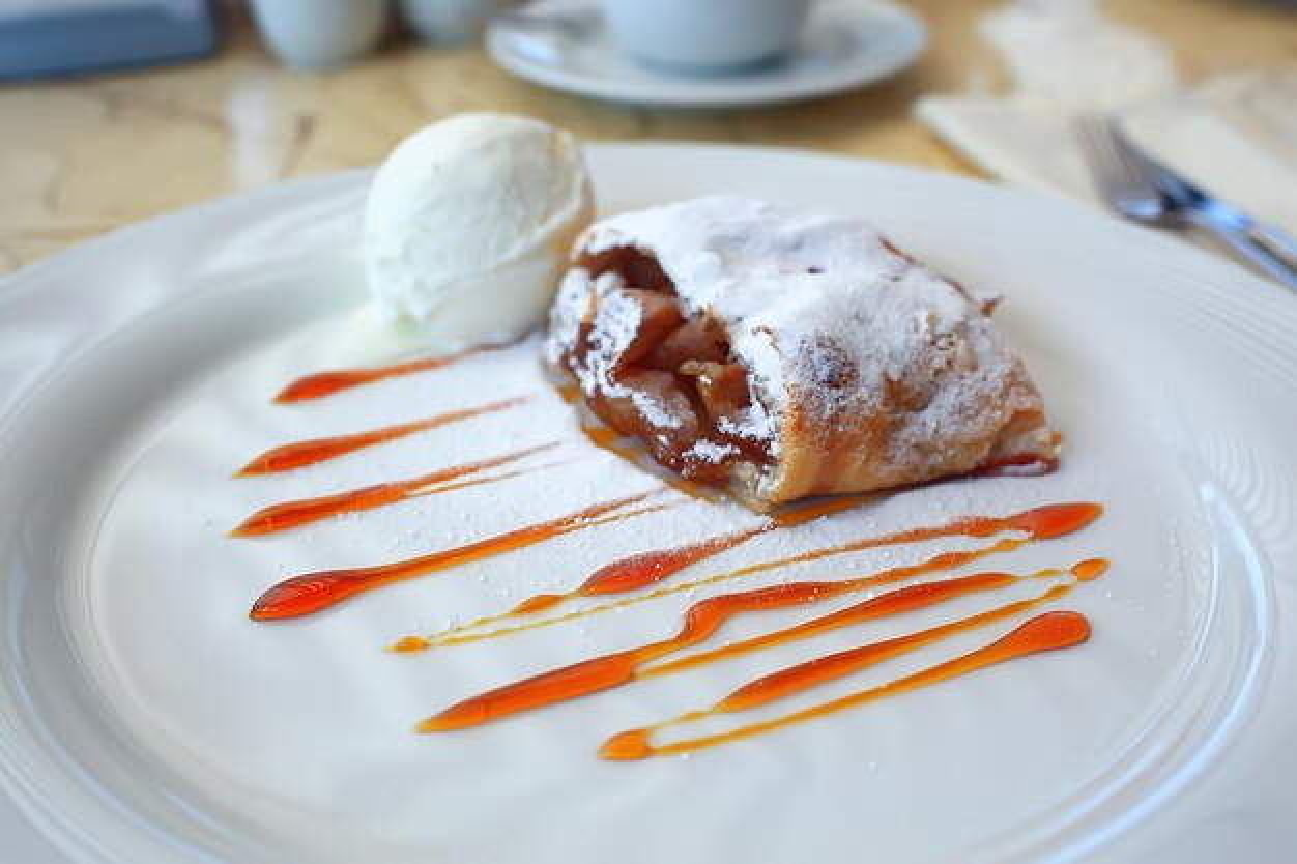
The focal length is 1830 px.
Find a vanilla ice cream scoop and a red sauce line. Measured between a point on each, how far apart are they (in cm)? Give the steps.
Vanilla ice cream scoop: at (473, 228), depth ≈ 42.5 cm
Red sauce line: at (653, 574), depth ≈ 35.9 cm
Offset in the image plane ≈ 8.6 cm
Depth offset = 42.5 - 35.9 = 6.6 cm
Straight-line distance = sqrt(offset in the image plane^2 + depth offset^2) = sqrt(8.6^2 + 6.6^2) = 10.8 cm
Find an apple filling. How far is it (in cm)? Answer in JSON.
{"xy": [666, 373], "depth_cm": 39.6}
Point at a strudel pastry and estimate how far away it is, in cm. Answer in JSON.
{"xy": [788, 355], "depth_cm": 37.0}
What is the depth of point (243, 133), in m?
0.565
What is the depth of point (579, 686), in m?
0.334
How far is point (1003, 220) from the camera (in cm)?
45.7
